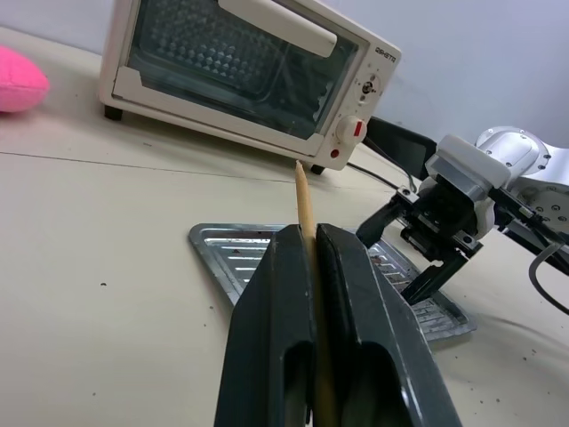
Input: Work out whether the spot at 188,241 or the spot at 112,173 is the more distant one.
Output: the spot at 112,173
Input: Estimate the camera's range to the spot at 16,101.
Output: 264 millimeters
Input: Give me the depth of the spot at 380,309.
Output: 63 millimeters
Input: Tell me how far into the scene the spot at 247,118 sits, measured from the camera.
Output: 400 millimeters
Input: From the camera's point of view, is the spot at 452,256 or the spot at 324,185 farther away?
Output: the spot at 324,185
Input: Tell me the distance between the spot at 112,173 and the spot at 380,309.
Output: 268 millimeters
